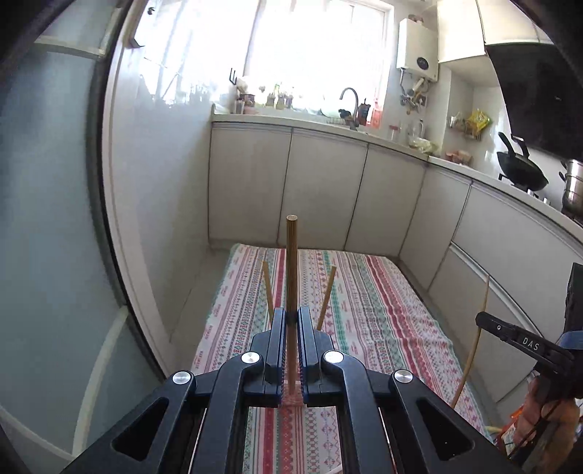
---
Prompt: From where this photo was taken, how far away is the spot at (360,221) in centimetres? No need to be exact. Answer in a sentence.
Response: It's 125 centimetres away.

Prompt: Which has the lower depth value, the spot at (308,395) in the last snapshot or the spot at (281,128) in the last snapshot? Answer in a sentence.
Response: I'd say the spot at (308,395) in the last snapshot.

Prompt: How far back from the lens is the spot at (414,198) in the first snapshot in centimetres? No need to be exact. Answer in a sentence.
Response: The camera is 119 centimetres from the spot at (414,198) in the first snapshot.

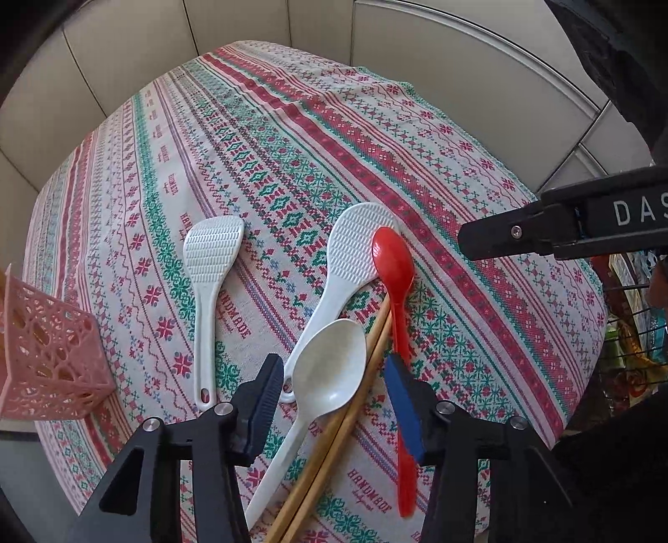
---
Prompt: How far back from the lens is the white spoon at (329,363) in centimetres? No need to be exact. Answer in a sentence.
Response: It's about 13 centimetres away.

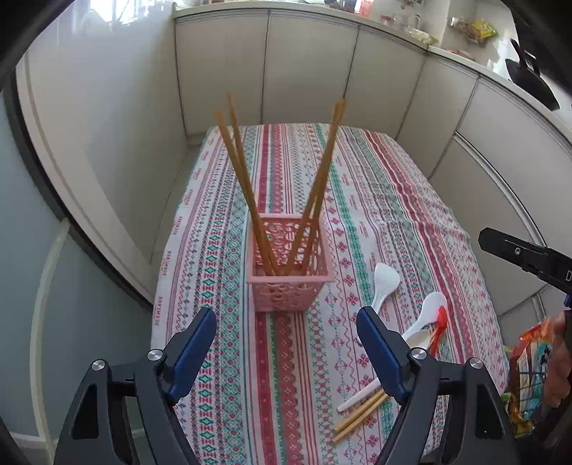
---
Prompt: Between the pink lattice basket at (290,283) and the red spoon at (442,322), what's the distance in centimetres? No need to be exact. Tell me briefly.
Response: Somewhere around 27 centimetres.

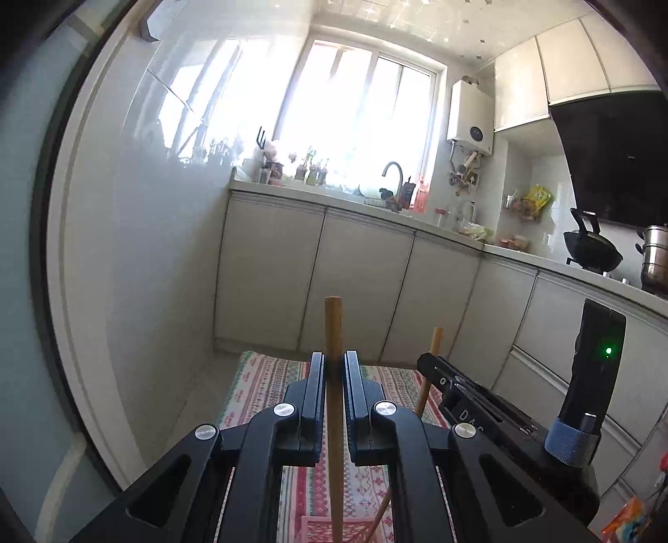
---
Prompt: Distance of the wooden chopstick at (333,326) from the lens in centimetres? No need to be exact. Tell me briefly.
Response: Close to 12 centimetres.

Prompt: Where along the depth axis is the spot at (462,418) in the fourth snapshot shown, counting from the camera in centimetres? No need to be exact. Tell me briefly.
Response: Somewhere near 11 centimetres.

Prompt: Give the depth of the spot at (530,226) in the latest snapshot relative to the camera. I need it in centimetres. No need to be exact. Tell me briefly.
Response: About 133 centimetres.

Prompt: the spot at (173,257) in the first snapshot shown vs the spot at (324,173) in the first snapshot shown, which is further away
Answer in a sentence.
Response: I think the spot at (324,173) in the first snapshot shown.

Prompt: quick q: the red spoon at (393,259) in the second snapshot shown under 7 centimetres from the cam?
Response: Nope

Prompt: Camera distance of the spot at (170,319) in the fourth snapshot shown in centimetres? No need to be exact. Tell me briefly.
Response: 60 centimetres.

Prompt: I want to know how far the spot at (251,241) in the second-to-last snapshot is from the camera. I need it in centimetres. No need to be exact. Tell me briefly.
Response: About 21 centimetres.

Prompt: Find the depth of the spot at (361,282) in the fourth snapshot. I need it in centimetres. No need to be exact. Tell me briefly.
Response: 111 centimetres.

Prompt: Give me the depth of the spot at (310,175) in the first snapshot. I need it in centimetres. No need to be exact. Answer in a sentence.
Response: The camera is 110 centimetres from the spot at (310,175) in the first snapshot.

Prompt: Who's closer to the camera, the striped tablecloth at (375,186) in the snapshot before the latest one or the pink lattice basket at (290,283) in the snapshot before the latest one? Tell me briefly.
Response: Closer: the pink lattice basket

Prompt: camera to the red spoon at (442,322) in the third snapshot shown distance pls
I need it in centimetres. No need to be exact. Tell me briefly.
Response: About 27 centimetres.

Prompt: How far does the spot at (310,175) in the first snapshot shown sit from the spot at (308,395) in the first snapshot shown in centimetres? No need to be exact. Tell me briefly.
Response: 114 centimetres

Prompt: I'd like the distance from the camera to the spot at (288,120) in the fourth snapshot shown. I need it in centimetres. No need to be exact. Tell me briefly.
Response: 144 centimetres.

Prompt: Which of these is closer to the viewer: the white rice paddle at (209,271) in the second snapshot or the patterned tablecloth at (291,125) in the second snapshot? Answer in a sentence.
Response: The white rice paddle is nearer the lens.

